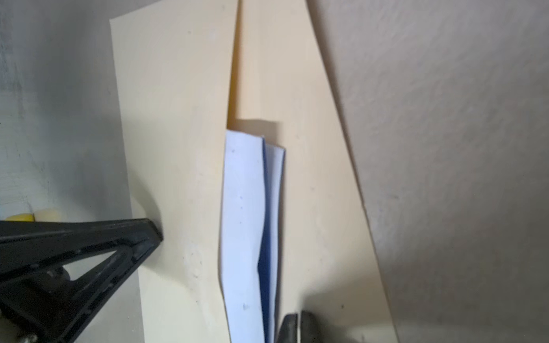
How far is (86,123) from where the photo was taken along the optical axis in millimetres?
204

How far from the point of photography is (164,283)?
0.541ft

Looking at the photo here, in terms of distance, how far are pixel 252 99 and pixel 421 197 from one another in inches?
2.49

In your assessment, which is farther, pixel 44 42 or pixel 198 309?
pixel 44 42

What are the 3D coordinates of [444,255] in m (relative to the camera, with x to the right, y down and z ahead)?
(0.044, 0.020, 0.064)

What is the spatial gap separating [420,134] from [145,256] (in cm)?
14.8

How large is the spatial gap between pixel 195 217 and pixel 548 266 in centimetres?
12.6

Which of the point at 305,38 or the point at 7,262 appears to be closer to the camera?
the point at 305,38

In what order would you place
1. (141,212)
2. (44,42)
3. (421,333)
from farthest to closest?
1. (44,42)
2. (141,212)
3. (421,333)

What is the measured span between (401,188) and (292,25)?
56mm

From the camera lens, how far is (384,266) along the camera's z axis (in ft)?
0.245

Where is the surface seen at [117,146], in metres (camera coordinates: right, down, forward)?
(-0.097, -0.014, 0.177)

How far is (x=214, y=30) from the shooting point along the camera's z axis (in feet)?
0.343

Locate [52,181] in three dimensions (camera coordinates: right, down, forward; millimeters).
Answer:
(-222, 10, 291)

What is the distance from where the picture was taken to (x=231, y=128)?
10.6 cm

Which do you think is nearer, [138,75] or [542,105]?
[542,105]

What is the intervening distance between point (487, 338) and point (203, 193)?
0.364 ft

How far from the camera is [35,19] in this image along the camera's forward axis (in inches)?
9.47

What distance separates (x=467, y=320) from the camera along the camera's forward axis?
0.204 ft

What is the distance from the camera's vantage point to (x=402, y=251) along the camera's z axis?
7.1cm

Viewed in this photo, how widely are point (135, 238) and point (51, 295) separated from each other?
0.053 meters

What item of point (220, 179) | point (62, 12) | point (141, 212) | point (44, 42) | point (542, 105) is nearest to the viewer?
point (542, 105)

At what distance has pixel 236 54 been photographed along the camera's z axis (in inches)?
3.90
